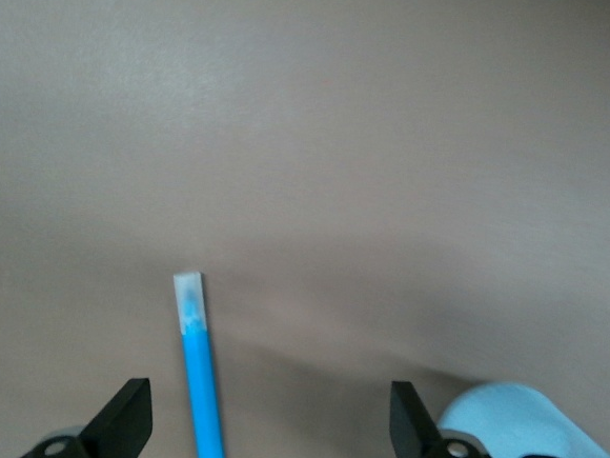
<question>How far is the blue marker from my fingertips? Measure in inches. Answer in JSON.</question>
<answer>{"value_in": 4.0}</answer>
